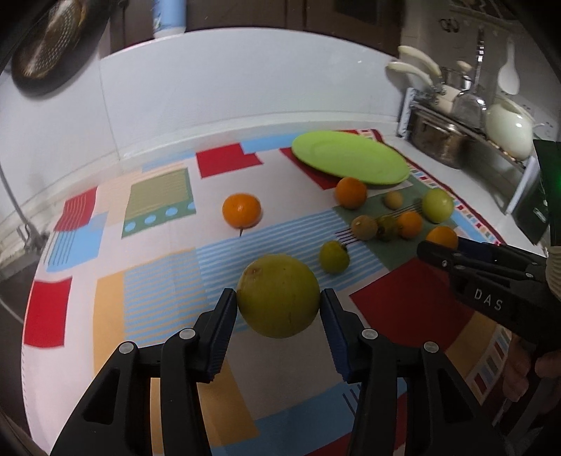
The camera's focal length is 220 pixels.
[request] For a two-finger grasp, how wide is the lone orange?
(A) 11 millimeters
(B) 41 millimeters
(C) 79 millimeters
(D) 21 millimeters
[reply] B
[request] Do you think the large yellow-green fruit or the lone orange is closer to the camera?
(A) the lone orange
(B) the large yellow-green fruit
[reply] B
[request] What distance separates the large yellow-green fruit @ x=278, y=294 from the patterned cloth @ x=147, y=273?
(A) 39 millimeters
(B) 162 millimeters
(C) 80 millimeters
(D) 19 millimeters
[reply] B
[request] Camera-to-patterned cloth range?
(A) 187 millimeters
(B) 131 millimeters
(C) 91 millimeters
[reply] A
